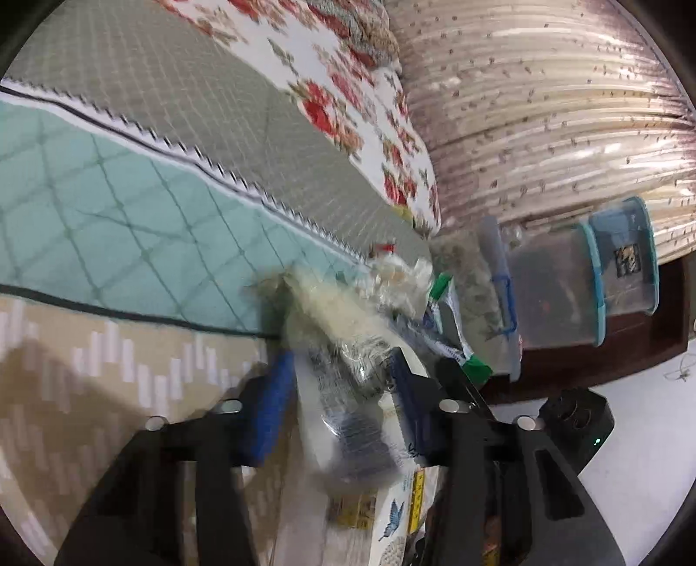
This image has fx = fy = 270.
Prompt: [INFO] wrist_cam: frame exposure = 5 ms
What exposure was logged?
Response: 5 ms

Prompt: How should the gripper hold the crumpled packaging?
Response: Pinch it gently by a loose fold.

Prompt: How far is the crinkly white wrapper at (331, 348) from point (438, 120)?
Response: Roughly 1.529 meters in a straight line.

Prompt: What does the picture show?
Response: A black gripper reaches toward crumpled, pale plastic packaging beside a patterned mat, with floral fabric, a shiny curtain and clear plastic tubs behind.

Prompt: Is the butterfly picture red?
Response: No, it's blue.

